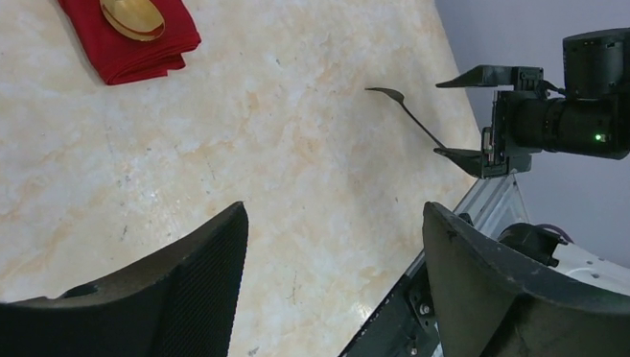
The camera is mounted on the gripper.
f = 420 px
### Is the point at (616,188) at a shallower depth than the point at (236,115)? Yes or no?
No

